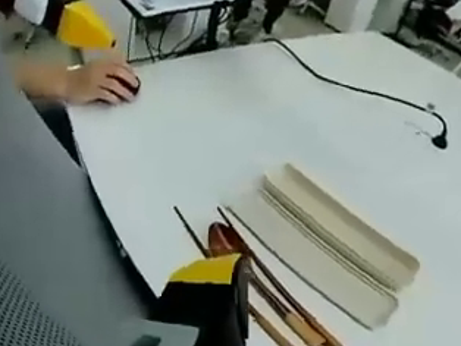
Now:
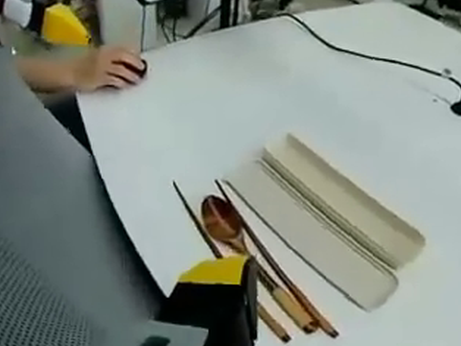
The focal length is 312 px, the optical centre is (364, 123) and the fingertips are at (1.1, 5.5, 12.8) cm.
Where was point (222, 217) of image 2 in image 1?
[229, 245]
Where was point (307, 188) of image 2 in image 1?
[308, 216]
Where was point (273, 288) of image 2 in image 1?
[285, 313]
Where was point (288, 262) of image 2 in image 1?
[296, 287]
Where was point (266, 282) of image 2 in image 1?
[277, 307]
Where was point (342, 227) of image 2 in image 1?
[343, 254]
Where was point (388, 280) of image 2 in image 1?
[388, 302]
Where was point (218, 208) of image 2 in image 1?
[225, 236]
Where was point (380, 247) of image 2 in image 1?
[380, 271]
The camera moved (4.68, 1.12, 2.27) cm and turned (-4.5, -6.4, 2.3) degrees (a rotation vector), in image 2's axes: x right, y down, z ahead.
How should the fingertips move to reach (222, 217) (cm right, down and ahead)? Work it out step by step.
In image 1: (229, 245)
Lens distortion: large, but it has little effect on this depth
With the camera's turn undone = (229, 245) rotated by (4.5, 6.4, -2.3) degrees = (276, 218)
Shift in x = 276 - 222 = 54 px
Pixels from centre = 276 - 364 = -88 px
Depth = (focal length * move right - pixels from centre * move ahead) / shift = (312 * 4.68 - (-88) * 2.27) / 54 = (1460.16 - (-199.76)) / 54 = 1659.92 / 54 = 30.7 cm
Right of the camera ≈ -15.7 cm
Down from the camera ≈ 10.4 cm
Offset = (right, down, depth) - fingertips = (-15.7, 10.4, 30.7) - (1.1, 5.5, 12.8) = (-16.8, 4.9, 17.9) cm
Is that point where the fingertips would close? no
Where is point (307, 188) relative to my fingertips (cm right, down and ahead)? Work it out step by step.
In image 1: (308, 216)
Lens distortion: small
With the camera's turn undone = (308, 216) rotated by (4.5, 6.4, -2.3) degrees = (347, 190)
Shift in x = 347 - 307 = 40 px
Pixels from centre = 347 - 364 = -17 px
Depth = (focal length * move right - pixels from centre * move ahead) / shift = (312 * 4.68 - (-17) * 2.27) / 40 = (1460.16 - (-38.59)) / 40 = 1498.75 / 40 = 37.5 cm
Right of the camera ≈ -7.1 cm
Down from the camera ≈ 8.0 cm
Offset = (right, down, depth) - fingertips = (-7.1, 8.0, 37.5) - (1.1, 5.5, 12.8) = (-8.2, 2.5, 24.7) cm
Is that point where the fingertips would close? no
